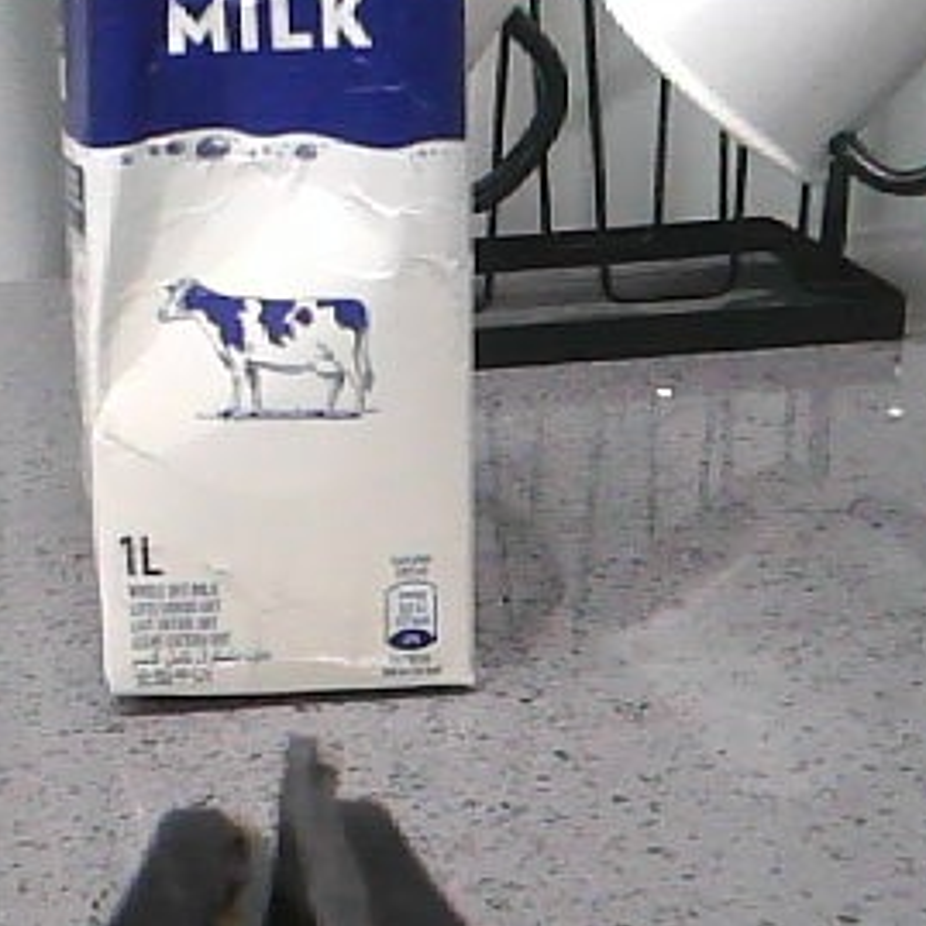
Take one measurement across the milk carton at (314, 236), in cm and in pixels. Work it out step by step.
Actual span ≈ 7.2 cm
Edge pixels: (69, 240), (465, 235)
Span in the image = √((465 - 69)² + (240 - 235)²) = 396 px
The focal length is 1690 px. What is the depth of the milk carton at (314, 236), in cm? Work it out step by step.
Distance from the camera = focal length · actual span / span in the image = 1690 · 7.2 / 396 = 30.7 cm
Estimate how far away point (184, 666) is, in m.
0.337
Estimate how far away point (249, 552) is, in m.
0.328
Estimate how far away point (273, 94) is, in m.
0.297
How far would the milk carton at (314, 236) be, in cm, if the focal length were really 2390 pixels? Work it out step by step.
Distance from the camera = focal length · actual span / span in the image = 2390 · 7.2 / 396 = 43.5 cm
